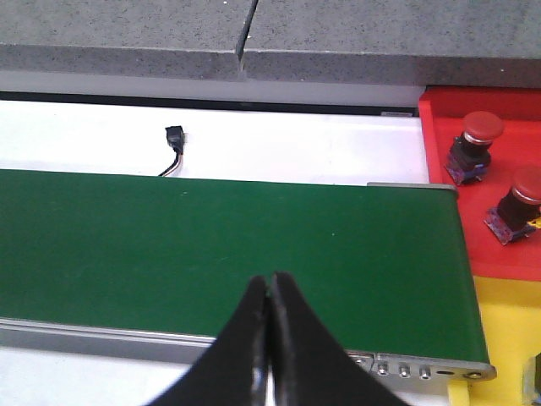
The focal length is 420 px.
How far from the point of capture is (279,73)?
1.624 ft

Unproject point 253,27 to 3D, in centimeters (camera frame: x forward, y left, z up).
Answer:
(50.6, 1.8, 20.0)

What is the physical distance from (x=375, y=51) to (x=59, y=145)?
1.333 feet

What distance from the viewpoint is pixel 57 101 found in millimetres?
597

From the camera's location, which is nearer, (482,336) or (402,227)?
(482,336)

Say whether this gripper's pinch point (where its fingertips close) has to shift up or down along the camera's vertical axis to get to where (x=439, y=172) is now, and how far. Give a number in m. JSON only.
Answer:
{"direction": "up", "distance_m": 0.053}

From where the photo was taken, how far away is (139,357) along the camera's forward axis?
358 millimetres

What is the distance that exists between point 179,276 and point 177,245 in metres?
0.03

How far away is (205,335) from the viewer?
305mm

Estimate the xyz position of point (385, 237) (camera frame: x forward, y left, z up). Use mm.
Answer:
(345, -97, -36)

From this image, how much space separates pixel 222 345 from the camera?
7.8 centimetres

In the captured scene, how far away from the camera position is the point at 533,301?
36.3cm

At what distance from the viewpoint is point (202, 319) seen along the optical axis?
0.31 meters

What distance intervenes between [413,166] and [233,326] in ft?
1.42

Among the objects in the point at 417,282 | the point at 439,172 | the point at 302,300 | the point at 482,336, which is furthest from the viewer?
the point at 439,172

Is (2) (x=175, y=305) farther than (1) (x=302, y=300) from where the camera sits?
Yes

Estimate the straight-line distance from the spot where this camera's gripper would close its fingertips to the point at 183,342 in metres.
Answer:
0.22

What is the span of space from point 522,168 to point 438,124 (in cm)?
16.1

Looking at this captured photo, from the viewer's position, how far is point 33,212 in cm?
38.5

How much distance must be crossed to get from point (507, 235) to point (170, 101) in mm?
433

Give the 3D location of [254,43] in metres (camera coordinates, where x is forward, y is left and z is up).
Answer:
(0.485, 0.015, 0.174)

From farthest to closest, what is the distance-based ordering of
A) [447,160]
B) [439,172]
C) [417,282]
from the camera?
[447,160] → [439,172] → [417,282]

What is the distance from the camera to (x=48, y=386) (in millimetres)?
357

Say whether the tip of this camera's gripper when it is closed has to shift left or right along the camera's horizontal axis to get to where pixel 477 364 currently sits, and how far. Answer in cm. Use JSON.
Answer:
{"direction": "right", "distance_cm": 13.6}

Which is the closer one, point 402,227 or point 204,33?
point 402,227

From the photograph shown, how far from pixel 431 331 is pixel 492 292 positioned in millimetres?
105

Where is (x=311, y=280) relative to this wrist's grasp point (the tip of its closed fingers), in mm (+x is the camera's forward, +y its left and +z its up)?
(209, -31, -36)
